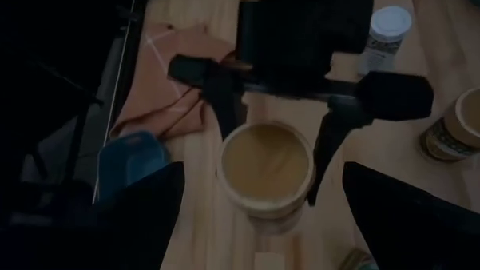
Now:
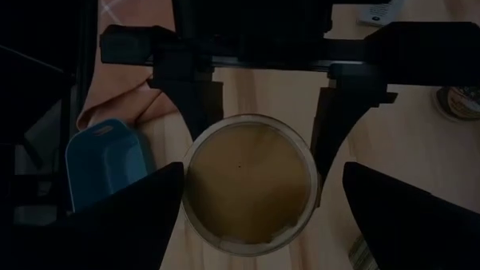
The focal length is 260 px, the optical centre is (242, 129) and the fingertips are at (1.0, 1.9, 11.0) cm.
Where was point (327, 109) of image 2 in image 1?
[325, 130]
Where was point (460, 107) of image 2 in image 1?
[435, 149]
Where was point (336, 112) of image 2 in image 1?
[331, 132]
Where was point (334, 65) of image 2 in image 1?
[332, 97]
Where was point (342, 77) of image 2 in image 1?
[337, 104]
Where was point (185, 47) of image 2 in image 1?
[229, 73]
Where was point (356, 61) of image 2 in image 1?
[348, 95]
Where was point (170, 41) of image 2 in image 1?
[219, 68]
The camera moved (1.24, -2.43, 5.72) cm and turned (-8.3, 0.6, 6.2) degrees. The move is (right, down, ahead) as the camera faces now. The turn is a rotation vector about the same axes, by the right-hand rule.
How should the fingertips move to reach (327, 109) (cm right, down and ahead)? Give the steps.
Match in image 1: (325, 130)
Lens distortion: small
Corrected for the turn = (325, 130) rotated by (8.3, -0.6, -6.2) degrees = (321, 83)
Parallax in y = 83 - 109 = -26 px
Pixels from centre = 83 - 129 = -46 px
Depth = (focal length × move down - pixels from centre × move ahead) / parallax = (260 × (-2.43) - (-46) × 5.72) / (-26) = (-631.8 - (-263.12)) / (-26) = -368.68 / (-26) = 14.2 cm
Right of the camera = (x - centre x) × depth / focal length = (327 - 242) × 14.2 / 260 = 4.6 cm
Down from the camera = (y - centre y) × depth / focal length = (109 - 129) × 14.2 / 260 = -1.1 cm
Offset = (right, down, depth) - fingertips = (4.6, -1.1, 14.2) - (1.0, 1.9, 11.0) = (3.6, -3.0, 3.2) cm
Would closing now pinch that exact spot? no
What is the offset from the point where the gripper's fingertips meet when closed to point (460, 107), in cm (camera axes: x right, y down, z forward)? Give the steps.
Match in image 1: (435, 149)
Lens distortion: small
Corrected for the turn = (435, 149) rotated by (8.3, -0.6, -6.2) degrees = (431, 91)
Parallax in x = 431 - 460 = -29 px
Pixels from centre = 431 - 242 = 189 px
Depth = (focal length × move right - pixels from centre × move ahead) / parallax = (260 × 1.24 - 189 × 5.72) / (-29) = (322.4 - 1081.08) / (-29) = -758.68 / (-29) = 26.2 cm
Right of the camera ≈ 22.3 cm
Down from the camera ≈ -2.2 cm
Offset = (right, down, depth) - fingertips = (22.3, -2.2, 26.2) - (1.0, 1.9, 11.0) = (21.3, -4.1, 15.2) cm
Would closing now pinch that exact spot? no
